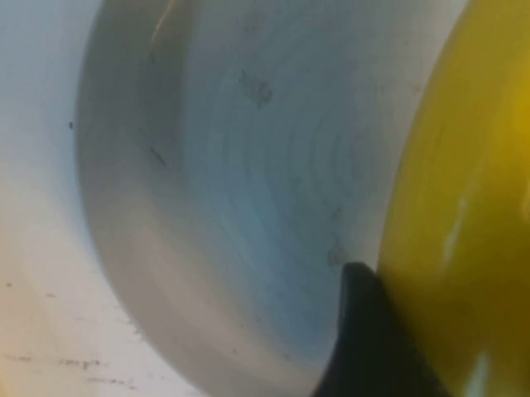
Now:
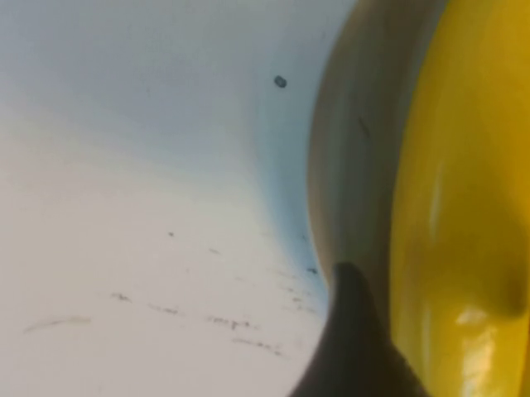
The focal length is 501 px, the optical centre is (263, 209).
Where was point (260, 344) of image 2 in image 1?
[114, 381]
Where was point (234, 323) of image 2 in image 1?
[85, 363]
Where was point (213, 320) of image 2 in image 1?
[64, 363]
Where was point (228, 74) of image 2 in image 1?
[15, 128]
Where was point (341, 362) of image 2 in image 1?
on the gripper
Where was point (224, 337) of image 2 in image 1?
[79, 378]
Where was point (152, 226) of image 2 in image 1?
out of view
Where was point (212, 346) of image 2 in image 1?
[69, 388]
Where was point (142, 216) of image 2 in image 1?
out of view
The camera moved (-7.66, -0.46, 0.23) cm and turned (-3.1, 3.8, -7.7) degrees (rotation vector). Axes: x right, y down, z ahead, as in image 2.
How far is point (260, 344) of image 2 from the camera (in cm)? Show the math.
Same point in image 1: (114, 381)
Lens distortion: small
Corrected for the turn = (114, 381) rotated by (3.1, -3.8, 7.7) degrees = (60, 331)
Disparity in x = 60 − 260 = -200 px
Pixels from centre = 60 − 263 = -203 px
Depth = (focal length × move right − pixels from centre × move ahead) ÷ disparity = (501 × (-7.66) − (-203) × 0.23) ÷ (-200) = (-3837.66 − (-46.69)) ÷ (-200) = -3790.97 ÷ (-200) = 19.0 cm
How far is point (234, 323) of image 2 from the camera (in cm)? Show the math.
Same point in image 1: (85, 363)
Lens distortion: small
Corrected for the turn = (85, 363) rotated by (3.1, -3.8, 7.7) degrees = (32, 310)
Disparity in x = 32 − 234 = -202 px
Pixels from centre = 32 − 263 = -231 px
Depth = (focal length × move right − pixels from centre × move ahead) ÷ disparity = (501 × (-7.66) − (-231) × 0.23) ÷ (-202) = (-3837.66 − (-53.13)) ÷ (-202) = -3784.53 ÷ (-202) = 18.7 cm
